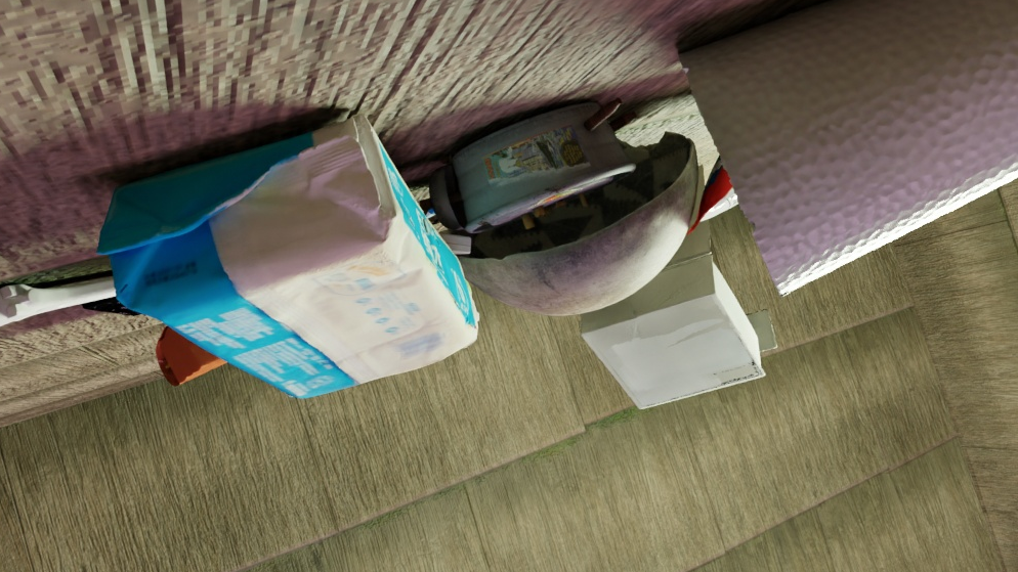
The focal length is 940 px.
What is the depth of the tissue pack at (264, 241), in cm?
45.4
